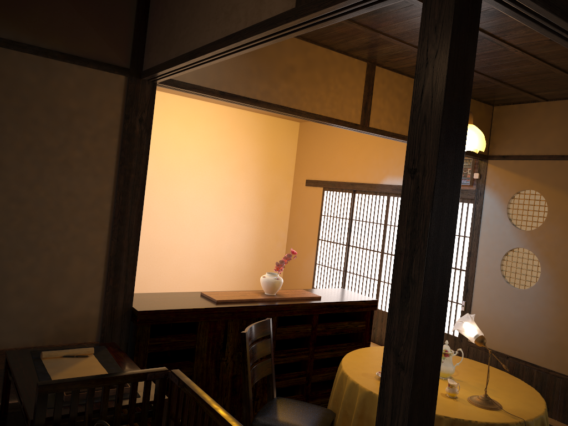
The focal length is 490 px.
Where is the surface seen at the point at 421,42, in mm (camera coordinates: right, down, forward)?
(364, -411, 1299)

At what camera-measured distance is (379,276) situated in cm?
660

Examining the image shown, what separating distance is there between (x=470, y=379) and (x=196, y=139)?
509 cm

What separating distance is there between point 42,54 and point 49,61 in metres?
0.05

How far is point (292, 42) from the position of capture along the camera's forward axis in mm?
3805

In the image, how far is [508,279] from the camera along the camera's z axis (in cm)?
597

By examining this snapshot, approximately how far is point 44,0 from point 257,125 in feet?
16.7

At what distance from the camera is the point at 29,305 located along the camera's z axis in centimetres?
287

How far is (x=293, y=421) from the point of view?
2918 millimetres

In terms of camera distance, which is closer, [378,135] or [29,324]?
[29,324]

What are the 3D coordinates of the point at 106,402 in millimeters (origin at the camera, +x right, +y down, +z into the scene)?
(-772, 890, 2142)

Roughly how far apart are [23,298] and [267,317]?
166cm

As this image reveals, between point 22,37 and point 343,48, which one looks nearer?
point 22,37

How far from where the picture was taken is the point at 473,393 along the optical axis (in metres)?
3.10

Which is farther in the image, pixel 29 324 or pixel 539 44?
pixel 539 44

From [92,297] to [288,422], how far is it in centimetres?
142

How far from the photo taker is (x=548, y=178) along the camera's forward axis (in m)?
4.85

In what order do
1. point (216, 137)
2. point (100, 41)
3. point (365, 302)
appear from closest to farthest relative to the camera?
point (100, 41)
point (365, 302)
point (216, 137)

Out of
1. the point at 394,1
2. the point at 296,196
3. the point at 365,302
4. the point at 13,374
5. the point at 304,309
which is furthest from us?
the point at 296,196

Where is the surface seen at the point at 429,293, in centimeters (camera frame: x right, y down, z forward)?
(37, 24, 124)

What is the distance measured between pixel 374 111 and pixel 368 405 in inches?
97.4

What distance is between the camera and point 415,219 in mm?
1265

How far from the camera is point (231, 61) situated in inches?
138
